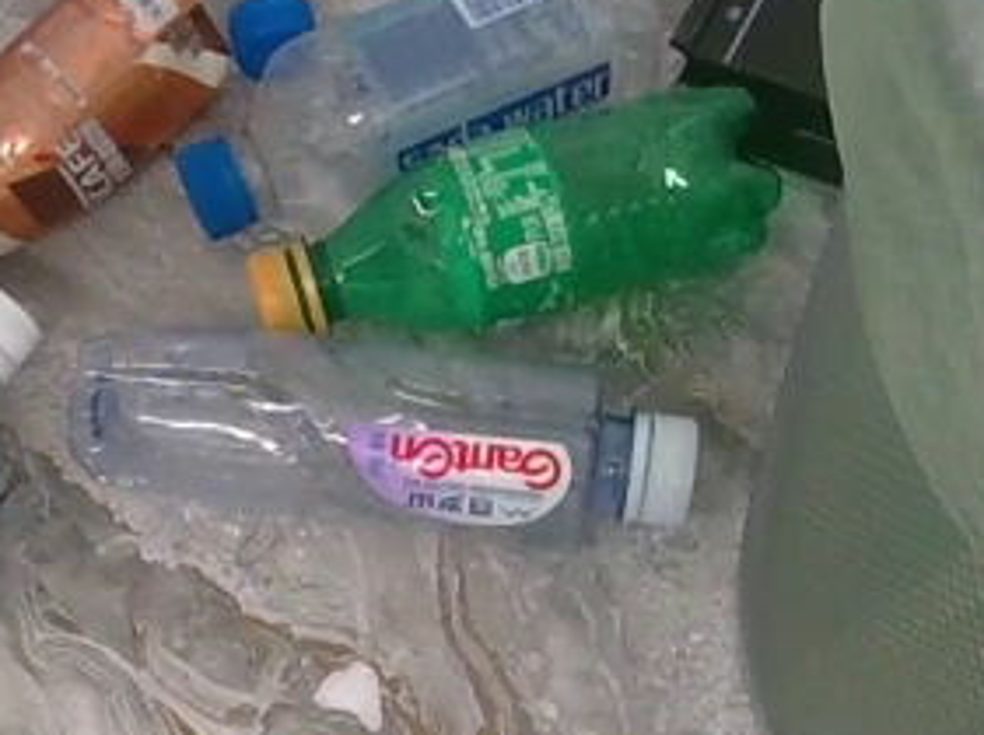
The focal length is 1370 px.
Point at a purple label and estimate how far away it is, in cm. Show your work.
Pixel: (453, 477)
Opposite edges: (358, 467), (568, 488)
Apparent size = √((568 - 358)² + (488 - 467)²) = 211 px
Actual size ≈ 5.8 cm
Distance = focal length × actual size / apparent size = 1370 × 5.8 / 211 = 37.7 cm
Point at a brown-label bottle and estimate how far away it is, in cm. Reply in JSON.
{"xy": [117, 64], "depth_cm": 45.0}
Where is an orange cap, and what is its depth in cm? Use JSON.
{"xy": [281, 274], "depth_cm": 41.8}
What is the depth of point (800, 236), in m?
0.453
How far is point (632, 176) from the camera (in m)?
0.402
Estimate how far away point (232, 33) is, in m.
0.477
